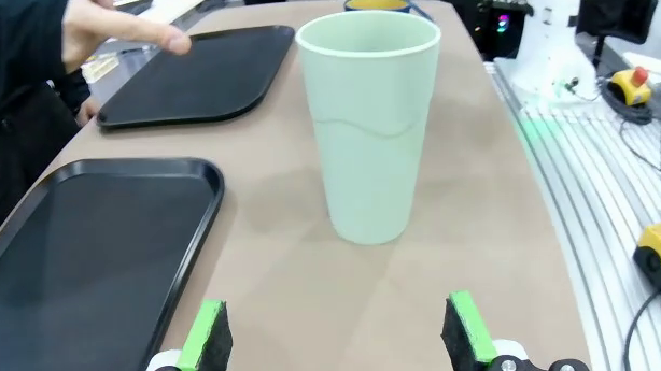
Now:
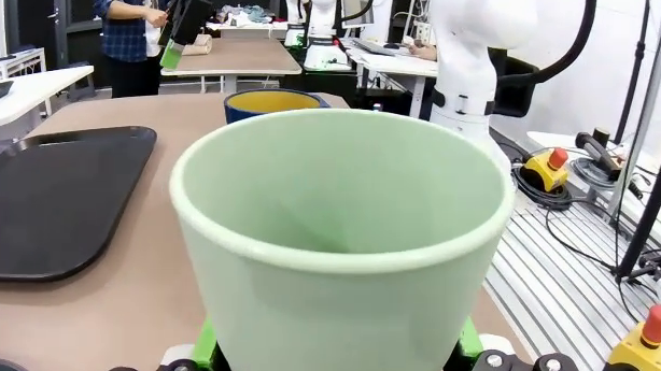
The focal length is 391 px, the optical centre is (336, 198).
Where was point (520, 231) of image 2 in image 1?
[594, 133]
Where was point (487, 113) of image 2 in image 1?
[570, 25]
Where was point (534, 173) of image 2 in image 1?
[618, 87]
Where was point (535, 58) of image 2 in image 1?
out of view
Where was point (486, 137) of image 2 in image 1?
[571, 47]
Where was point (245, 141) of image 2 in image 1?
[342, 15]
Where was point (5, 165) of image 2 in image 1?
[169, 56]
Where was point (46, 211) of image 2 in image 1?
[212, 81]
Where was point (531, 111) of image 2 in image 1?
[651, 40]
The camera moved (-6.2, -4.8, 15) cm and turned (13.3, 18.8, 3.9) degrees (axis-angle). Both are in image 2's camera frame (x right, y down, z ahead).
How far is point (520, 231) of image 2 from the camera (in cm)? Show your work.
Match in image 1: (594, 133)
Lens distortion: too large to triangulate
Estimated depth ≈ 66.0 cm
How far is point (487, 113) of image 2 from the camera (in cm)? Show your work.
Match in image 1: (570, 25)
Lens distortion: too large to triangulate
Estimated depth ≈ 66.6 cm
